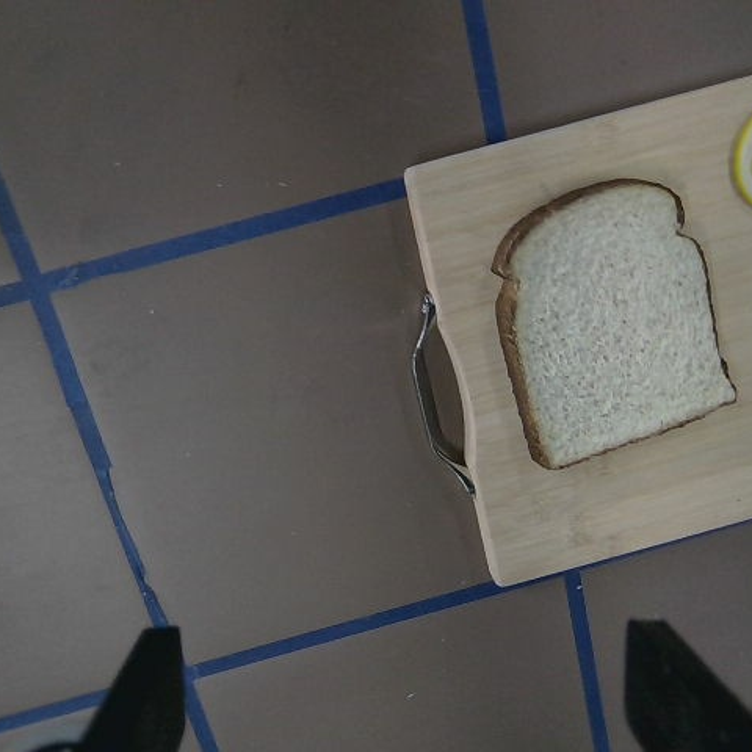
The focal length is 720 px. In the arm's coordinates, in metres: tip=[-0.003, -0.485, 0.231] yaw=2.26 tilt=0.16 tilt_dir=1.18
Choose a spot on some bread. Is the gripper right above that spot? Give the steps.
Bread: at (603, 314)
Where the gripper would land: (335, 385)
Offset right in the image ≈ 0.134 m
Offset up in the image ≈ 0.039 m
Image right, in the arm's axes = (cos(yaw), sin(yaw)) = (cos(2.26), sin(2.26)) = (-0.636, 0.772)
Image up, in the arm's axes = (-sin(yaw), cos(yaw)) = (-0.772, -0.636)
Move = offset right * image right + offset up * image up = 0.134 * (-0.636, 0.772) + 0.039 * (-0.772, -0.636) = (-0.115, 0.079) m
New position = tip + move = (-0.003, -0.485) + (-0.115, 0.079) = (-0.118, -0.406) m
Length of the move = sqrt((-0.115)^2 + 0.079^2) = 0.140 m
Lined up (within 0.02 m)? 0.140 >= 0.02, so no
